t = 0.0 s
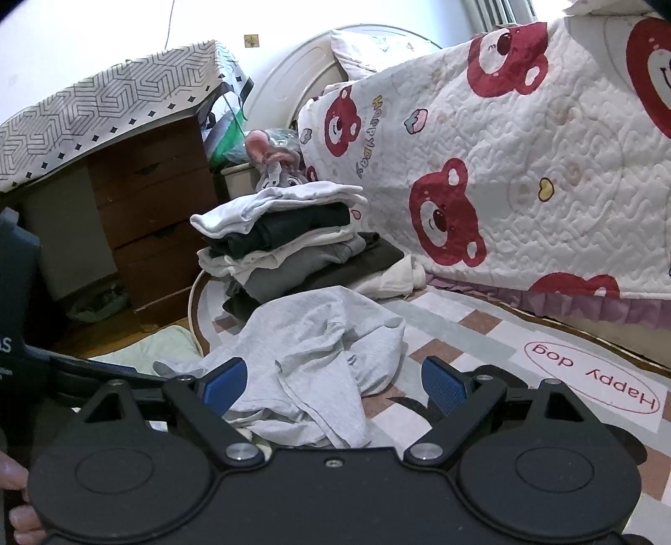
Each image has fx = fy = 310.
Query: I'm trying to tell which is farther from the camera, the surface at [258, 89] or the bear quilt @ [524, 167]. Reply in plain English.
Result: The farther one is the surface at [258, 89].
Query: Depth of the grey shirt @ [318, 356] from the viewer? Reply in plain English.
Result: That's 494 mm.
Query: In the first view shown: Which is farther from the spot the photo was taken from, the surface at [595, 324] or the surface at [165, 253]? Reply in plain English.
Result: the surface at [165, 253]
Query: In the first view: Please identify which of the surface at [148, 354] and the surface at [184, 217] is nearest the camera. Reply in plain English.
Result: That's the surface at [148, 354].
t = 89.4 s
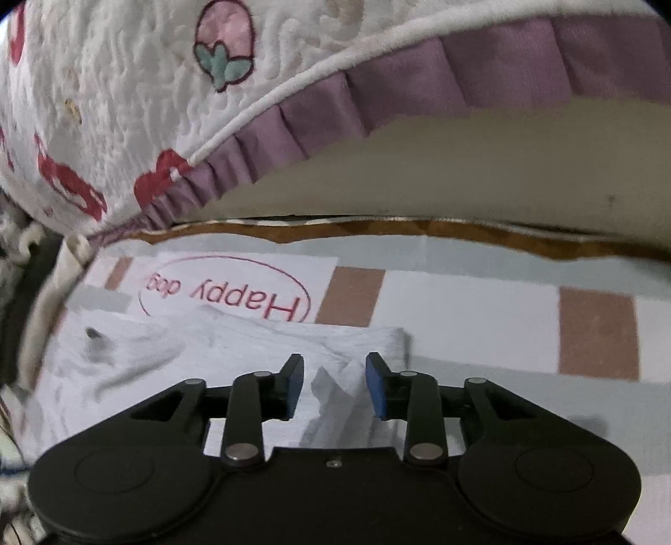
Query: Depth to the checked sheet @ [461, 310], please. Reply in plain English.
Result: 207 mm.
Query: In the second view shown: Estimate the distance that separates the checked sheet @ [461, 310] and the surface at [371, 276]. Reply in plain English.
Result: They're about 78 mm apart.
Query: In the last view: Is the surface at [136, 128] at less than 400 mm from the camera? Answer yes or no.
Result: yes
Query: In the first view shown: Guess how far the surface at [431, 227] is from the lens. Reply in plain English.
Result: It's 715 mm away.
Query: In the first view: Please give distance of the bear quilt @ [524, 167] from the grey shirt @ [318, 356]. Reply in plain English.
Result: Roughly 485 mm.
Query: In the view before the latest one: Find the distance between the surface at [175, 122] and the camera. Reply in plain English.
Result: Depth: 663 mm.
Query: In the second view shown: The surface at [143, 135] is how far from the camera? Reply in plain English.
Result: 259 mm, roughly.
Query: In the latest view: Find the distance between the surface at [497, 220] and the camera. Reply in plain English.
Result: Estimated at 231 mm.
